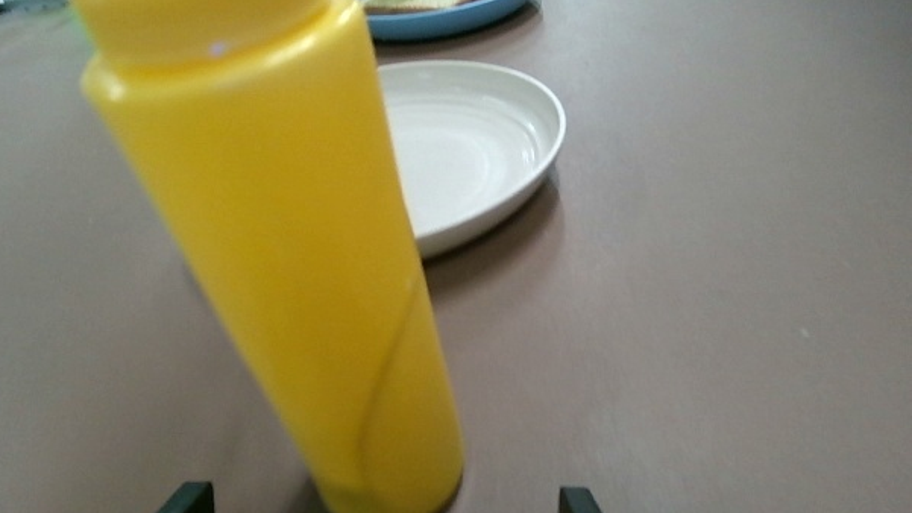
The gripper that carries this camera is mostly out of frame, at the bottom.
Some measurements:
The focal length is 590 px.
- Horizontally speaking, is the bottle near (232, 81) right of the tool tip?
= no
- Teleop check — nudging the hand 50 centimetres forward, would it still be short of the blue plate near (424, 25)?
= no
